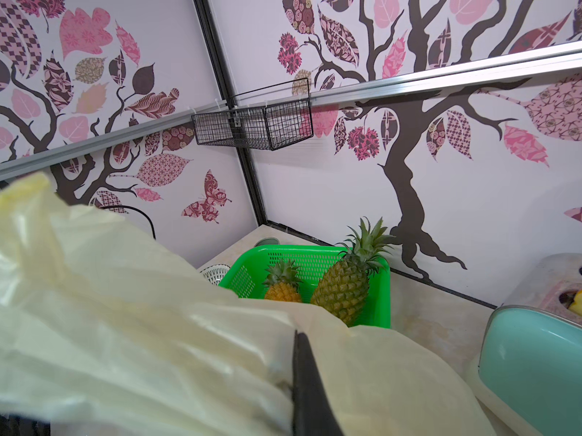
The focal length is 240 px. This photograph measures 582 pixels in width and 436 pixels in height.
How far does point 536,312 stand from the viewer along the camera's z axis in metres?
0.287

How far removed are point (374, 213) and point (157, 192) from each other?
2.125 ft

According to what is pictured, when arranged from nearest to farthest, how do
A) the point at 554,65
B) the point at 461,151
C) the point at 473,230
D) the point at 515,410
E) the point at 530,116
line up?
the point at 554,65
the point at 515,410
the point at 530,116
the point at 461,151
the point at 473,230

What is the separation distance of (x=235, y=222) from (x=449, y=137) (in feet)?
2.427

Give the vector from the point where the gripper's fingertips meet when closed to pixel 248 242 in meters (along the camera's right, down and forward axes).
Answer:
(-0.158, 0.034, 0.806)

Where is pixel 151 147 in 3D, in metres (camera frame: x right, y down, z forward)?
(-0.413, -0.196, 0.717)

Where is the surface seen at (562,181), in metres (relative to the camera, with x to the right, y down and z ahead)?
(0.427, -0.054, 0.384)

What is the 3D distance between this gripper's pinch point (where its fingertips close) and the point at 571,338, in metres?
0.339

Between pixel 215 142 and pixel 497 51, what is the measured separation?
2.261 ft

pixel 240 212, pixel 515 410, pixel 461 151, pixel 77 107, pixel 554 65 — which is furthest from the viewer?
pixel 240 212

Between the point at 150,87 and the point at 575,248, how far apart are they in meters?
0.992

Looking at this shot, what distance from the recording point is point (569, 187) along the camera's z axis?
1.250 feet

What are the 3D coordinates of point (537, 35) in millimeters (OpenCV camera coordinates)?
(339, -235, 328)

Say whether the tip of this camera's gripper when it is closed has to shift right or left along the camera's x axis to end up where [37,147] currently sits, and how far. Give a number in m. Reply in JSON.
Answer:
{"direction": "left", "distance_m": 0.589}

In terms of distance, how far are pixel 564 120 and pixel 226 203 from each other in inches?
33.83

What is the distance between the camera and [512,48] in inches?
13.68

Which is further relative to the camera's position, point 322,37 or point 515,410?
point 322,37

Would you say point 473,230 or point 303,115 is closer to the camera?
point 473,230

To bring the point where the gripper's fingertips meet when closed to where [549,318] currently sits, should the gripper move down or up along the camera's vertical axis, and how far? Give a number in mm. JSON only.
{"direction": "down", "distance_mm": 56}

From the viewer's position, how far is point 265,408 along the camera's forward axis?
63 mm

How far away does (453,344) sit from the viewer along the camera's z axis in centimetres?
45.9

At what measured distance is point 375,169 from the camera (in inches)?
23.58

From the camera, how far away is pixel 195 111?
0.750 metres

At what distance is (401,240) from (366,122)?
29.1cm

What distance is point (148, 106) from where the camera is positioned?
0.687m

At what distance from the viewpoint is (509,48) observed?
0.349m

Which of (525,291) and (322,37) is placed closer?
(525,291)
